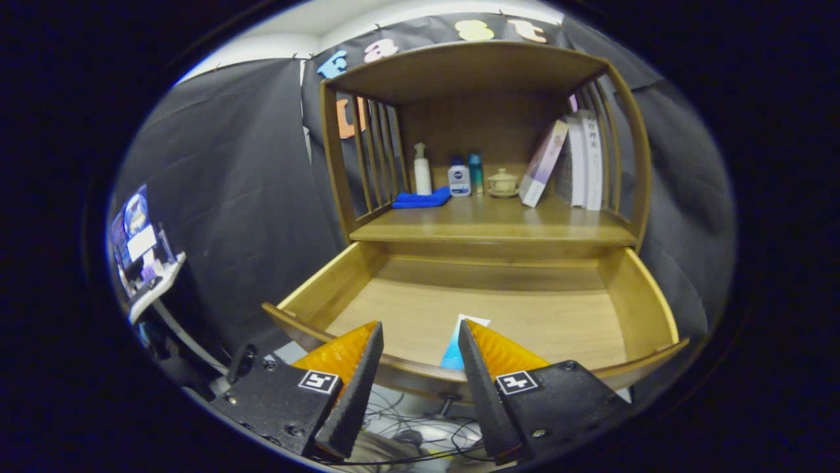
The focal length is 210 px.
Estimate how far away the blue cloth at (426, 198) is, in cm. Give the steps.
True size ≈ 15.9 cm
Edges: (392, 203), (450, 195)
Apparent size = √((450 - 392)² + (203 - 195)²) = 59 px
Depth = focal length × true size / apparent size = 210 × 15.9 / 59 = 56.6 cm
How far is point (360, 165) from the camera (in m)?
0.43
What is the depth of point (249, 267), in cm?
80.7
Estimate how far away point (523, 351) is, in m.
0.09
